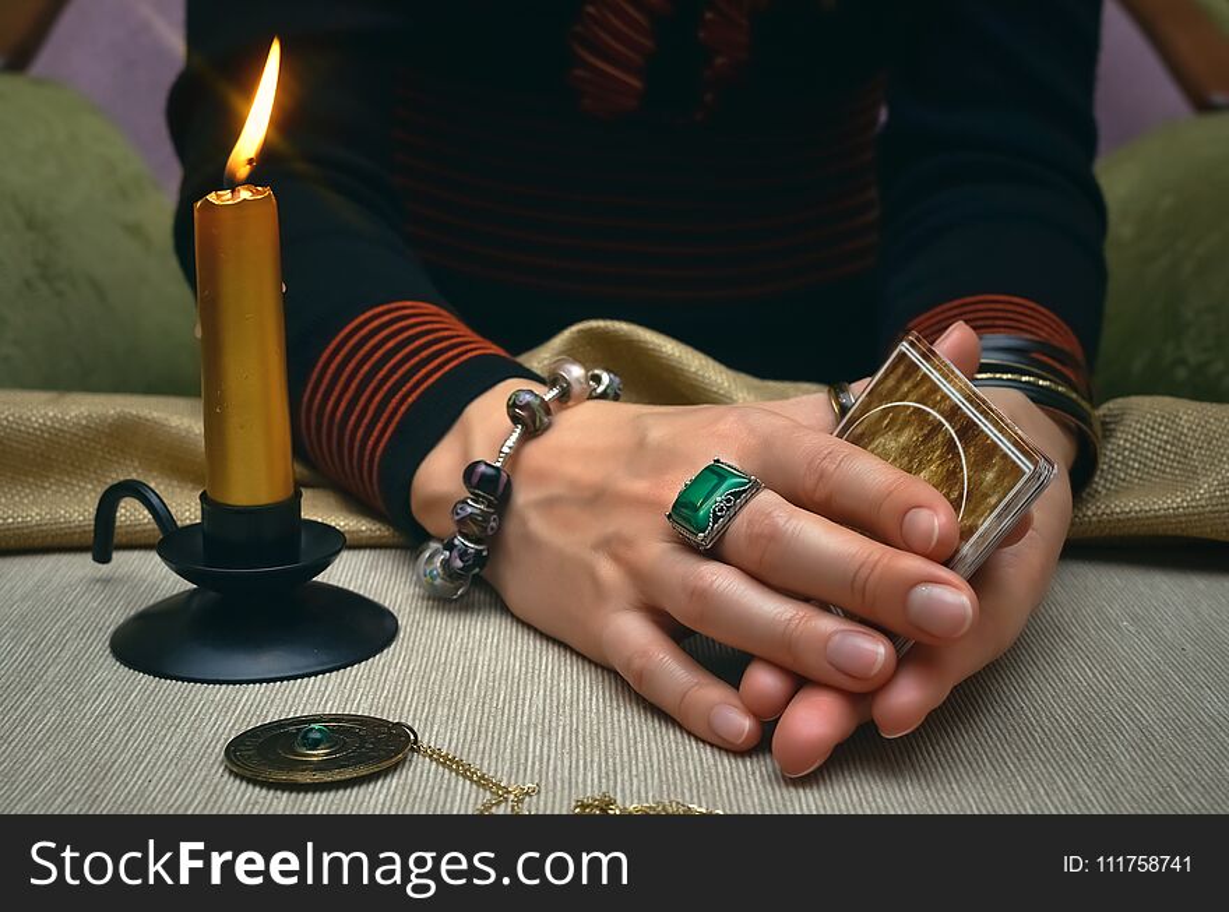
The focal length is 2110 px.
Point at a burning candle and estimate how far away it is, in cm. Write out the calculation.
Position in the image: (243, 327)
Opposite edges: (243, 503), (273, 42)
Apparent span = sqrt((273 - 243)**2 + (503 - 42)**2) = 462 px
Physical span ~ 12.8 cm
Depth = focal length * physical span / apparent span = 2110 * 12.8 / 462 = 58.5 cm
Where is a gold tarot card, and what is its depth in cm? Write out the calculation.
Position in the image: (950, 447)
Opposite edges: (886, 363), (1011, 525)
Apparent span = sqrt((1011 - 886)**2 + (525 - 363)**2) = 205 px
Physical span ~ 5.7 cm
Depth = focal length * physical span / apparent span = 2110 * 5.7 / 205 = 58.7 cm
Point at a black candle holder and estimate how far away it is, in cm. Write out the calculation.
Position in the image: (242, 597)
Opposite edges: (94, 555), (395, 633)
Apparent span = sqrt((395 - 94)**2 + (633 - 555)**2) = 311 px
Physical span ~ 9.1 cm
Depth = focal length * physical span / apparent span = 2110 * 9.1 / 311 = 61.7 cm
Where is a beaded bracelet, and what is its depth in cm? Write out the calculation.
Position in the image: (497, 483)
Opposite edges: (428, 592), (578, 363)
Apparent span = sqrt((578 - 428)**2 + (592 - 363)**2) = 274 px
Physical span ~ 8.6 cm
Depth = focal length * physical span / apparent span = 2110 * 8.6 / 274 = 66.2 cm
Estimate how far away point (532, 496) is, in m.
0.662
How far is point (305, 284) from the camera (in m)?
0.752
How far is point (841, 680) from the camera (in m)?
0.568
